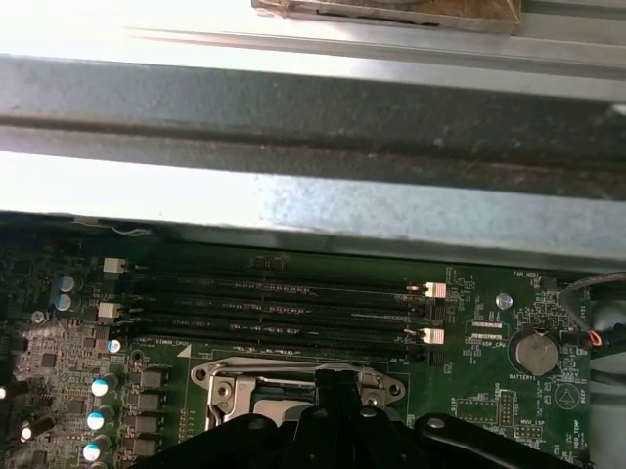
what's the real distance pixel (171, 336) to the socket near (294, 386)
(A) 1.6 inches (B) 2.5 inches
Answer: B
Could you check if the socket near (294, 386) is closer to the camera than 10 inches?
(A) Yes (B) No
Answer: A
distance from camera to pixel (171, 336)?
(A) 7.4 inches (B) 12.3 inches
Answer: A
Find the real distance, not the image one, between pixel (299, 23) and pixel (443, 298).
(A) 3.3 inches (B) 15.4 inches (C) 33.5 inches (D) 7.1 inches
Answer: D
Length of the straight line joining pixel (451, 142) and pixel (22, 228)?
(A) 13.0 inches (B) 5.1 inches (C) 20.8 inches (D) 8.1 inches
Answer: D
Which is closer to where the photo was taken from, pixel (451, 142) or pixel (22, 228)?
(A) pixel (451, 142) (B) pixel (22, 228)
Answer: A
